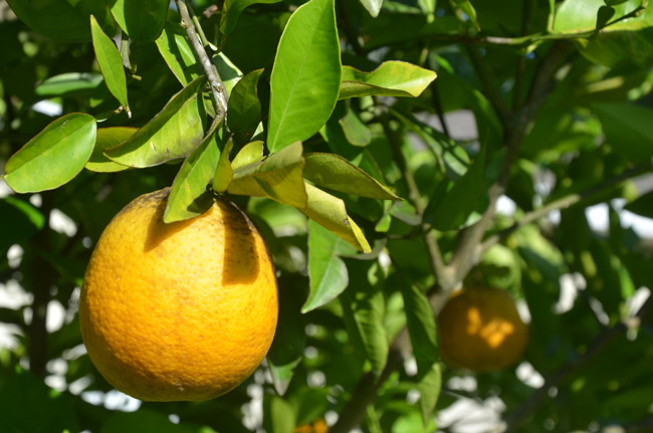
1. Would a 7.7 inches slot accommodate the ripe orange fruit at column 178, row 301 widthwise? (Y/N)
Y
2. In this picture, how far from the camera is the green leaf at column 423, row 347?
23.1 inches
3. What size is the green leaf at column 423, row 347 along its longest edge?
3.0 inches
4. Camera-to-sunlit leaf at column 165, row 132 range?
17.0 inches
